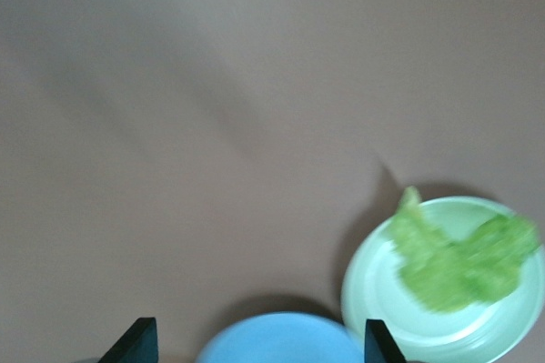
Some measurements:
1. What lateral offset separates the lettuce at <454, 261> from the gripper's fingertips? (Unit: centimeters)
Roughly 17.9cm right.
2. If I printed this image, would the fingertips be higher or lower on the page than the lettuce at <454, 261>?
The fingertips are lower in the image.
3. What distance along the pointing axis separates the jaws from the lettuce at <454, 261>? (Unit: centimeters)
The lettuce at <454, 261>: 18.3cm.
